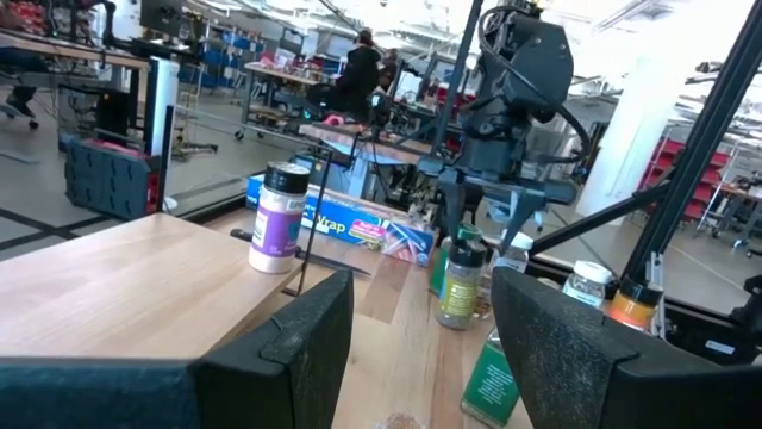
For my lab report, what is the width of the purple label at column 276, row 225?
4.4 cm
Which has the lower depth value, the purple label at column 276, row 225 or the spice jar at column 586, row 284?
The purple label
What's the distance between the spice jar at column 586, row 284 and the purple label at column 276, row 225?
39.2 cm
